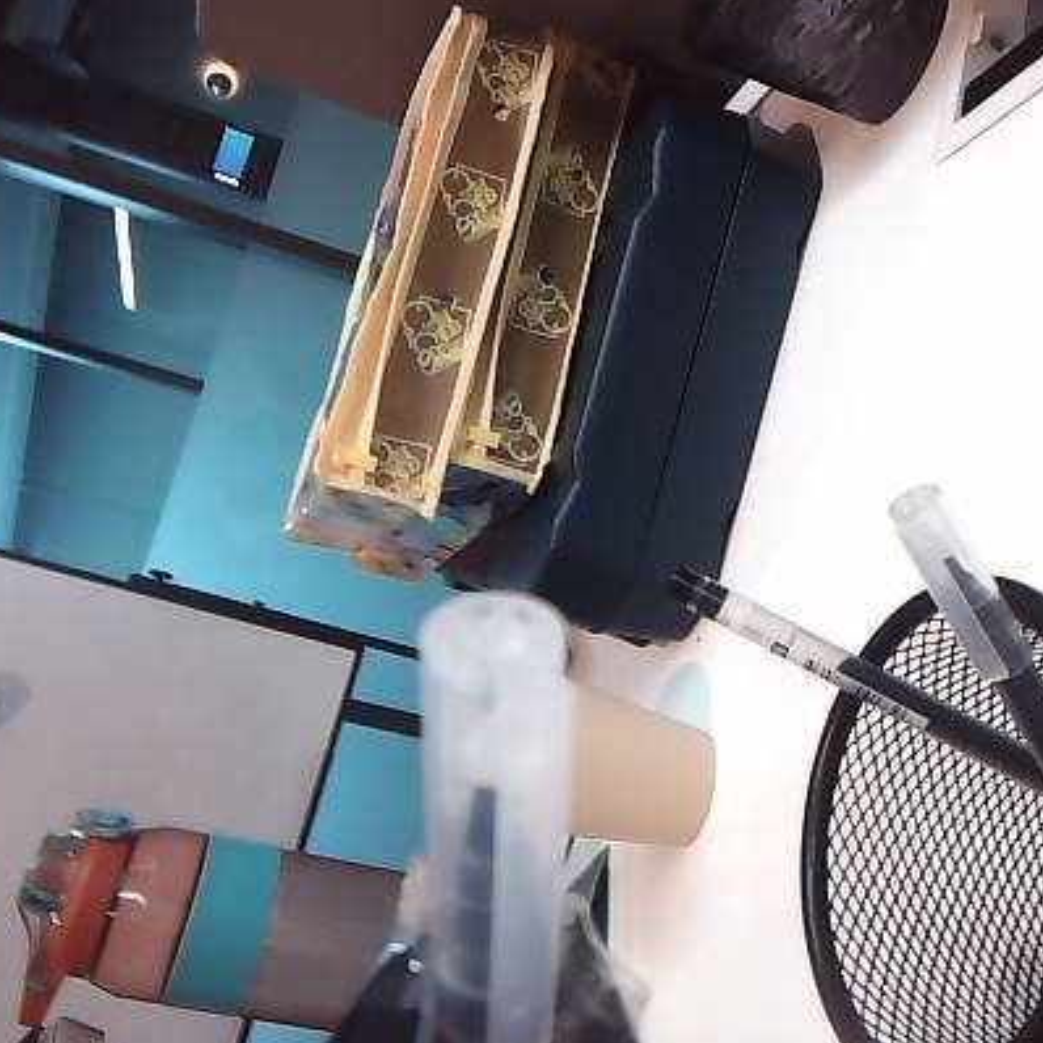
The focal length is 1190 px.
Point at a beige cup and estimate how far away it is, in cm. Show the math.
Location: (640, 790)
Edge pixels: (636, 842), (646, 709)
Size in the image = √((646 − 636)² + (842 − 709)²) = 133 px
True size ≈ 5.7 cm
Distance = focal length × true size ÷ size in the image = 1190 × 5.7 ÷ 133 = 51.0 cm
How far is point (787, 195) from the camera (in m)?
0.60
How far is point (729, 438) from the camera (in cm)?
58.9
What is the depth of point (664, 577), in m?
0.58
